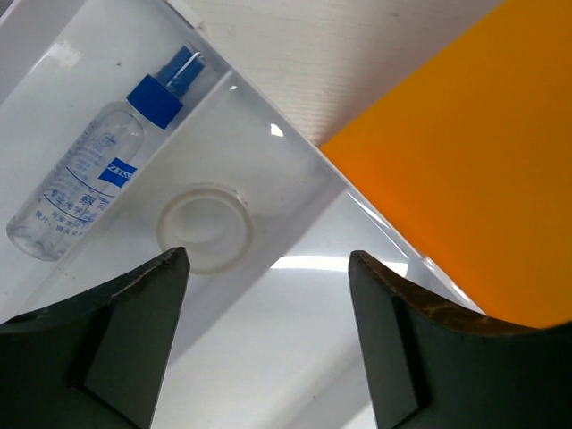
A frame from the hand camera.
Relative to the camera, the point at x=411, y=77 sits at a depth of 149 mm.
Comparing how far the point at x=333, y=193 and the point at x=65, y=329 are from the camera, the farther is the point at x=333, y=193.
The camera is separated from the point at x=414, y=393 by 76 mm.
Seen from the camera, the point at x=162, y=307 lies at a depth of 121 mm.
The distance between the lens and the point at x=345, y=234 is 214 mm.
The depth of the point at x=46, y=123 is 183 mm.
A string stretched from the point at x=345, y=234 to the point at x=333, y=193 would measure 27 mm.
